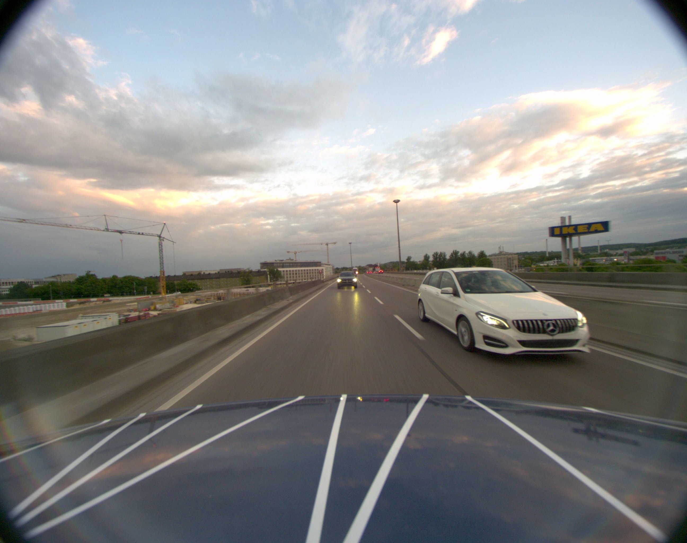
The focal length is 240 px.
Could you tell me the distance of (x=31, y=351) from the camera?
29373mm

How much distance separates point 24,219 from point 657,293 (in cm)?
12437

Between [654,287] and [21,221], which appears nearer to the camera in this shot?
[654,287]

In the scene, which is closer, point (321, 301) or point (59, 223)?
point (321, 301)

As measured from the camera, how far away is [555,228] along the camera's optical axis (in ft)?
243

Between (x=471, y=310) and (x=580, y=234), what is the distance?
101228mm

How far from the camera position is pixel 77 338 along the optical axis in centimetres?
4681

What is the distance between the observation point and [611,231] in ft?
223

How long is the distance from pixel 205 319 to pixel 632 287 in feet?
62.5

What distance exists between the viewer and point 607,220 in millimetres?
68338

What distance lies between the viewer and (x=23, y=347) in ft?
95.2

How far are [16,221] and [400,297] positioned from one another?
113810mm

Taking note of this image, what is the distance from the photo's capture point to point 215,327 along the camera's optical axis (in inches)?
239

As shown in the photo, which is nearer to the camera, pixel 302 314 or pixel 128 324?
pixel 302 314

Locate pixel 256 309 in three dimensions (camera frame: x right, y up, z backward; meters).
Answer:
(-3.25, -1.29, -8.93)

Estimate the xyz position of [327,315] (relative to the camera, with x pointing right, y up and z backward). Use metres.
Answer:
(-0.65, -1.57, -9.13)

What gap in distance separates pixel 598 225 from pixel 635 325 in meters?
94.3

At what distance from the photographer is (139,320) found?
60235 millimetres

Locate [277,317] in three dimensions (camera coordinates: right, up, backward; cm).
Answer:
(-253, -163, -910)

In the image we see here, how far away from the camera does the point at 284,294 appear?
12821 millimetres

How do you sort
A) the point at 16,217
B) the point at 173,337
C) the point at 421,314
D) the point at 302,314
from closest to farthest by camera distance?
1. the point at 173,337
2. the point at 421,314
3. the point at 302,314
4. the point at 16,217

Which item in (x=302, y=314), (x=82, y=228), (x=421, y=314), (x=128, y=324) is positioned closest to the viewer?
(x=421, y=314)

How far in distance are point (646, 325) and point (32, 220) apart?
120 m
